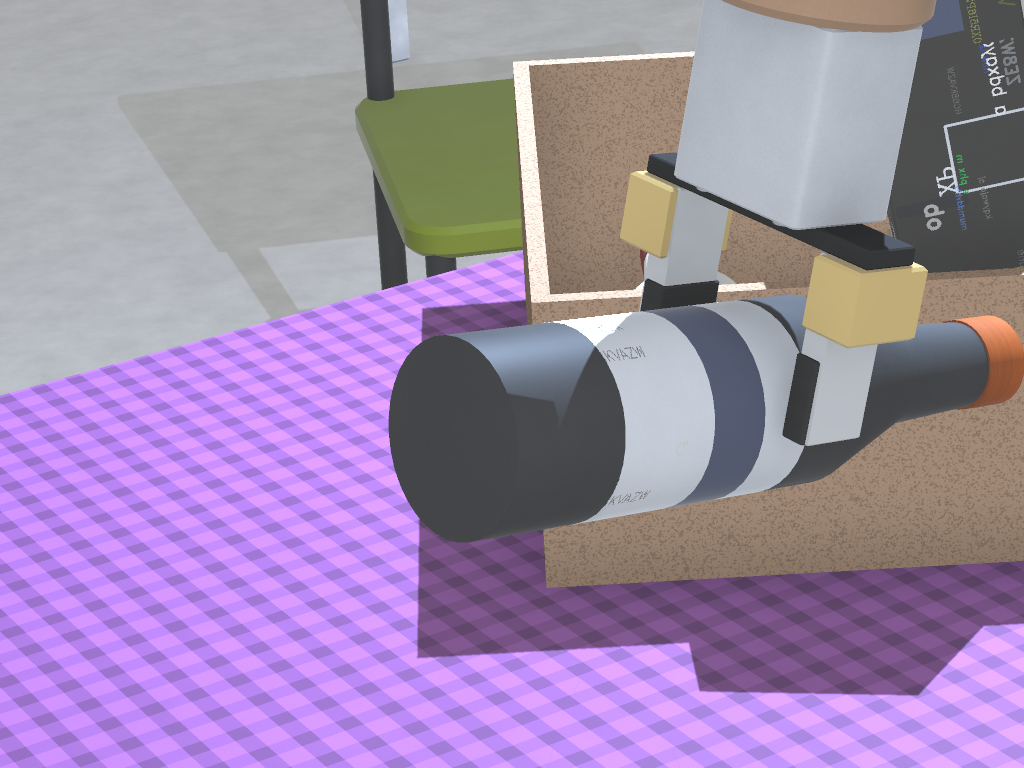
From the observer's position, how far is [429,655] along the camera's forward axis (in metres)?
1.101

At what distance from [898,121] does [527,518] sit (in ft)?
0.540

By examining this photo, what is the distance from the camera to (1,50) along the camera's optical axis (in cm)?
480.4

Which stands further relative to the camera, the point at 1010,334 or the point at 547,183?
the point at 547,183

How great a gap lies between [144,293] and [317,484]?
257.1 cm

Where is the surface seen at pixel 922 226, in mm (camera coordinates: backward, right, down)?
(-1124, 157, -60)

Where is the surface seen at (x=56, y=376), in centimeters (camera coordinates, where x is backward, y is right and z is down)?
(-354.5, -54.9, -0.9)

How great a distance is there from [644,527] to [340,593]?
12.2cm

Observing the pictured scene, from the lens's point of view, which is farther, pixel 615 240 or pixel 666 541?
pixel 615 240

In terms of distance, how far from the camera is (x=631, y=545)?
1140 millimetres

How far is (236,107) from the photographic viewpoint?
446.5 centimetres

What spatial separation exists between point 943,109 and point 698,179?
0.234 m

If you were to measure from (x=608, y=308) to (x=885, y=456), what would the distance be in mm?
124

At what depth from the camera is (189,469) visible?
1.263 meters

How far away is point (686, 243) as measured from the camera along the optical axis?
36.27 inches

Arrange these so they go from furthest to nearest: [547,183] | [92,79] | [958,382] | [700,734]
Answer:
1. [92,79]
2. [547,183]
3. [700,734]
4. [958,382]

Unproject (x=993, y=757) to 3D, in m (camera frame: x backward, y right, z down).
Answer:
(-1.014, 0.166, 0.129)

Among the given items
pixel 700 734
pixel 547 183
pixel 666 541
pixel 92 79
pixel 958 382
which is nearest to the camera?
pixel 958 382

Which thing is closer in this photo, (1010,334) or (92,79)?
(1010,334)

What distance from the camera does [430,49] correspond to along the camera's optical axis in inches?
184.48

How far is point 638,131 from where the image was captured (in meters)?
1.381

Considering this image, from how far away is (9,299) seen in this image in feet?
12.417

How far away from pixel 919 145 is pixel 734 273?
0.311m
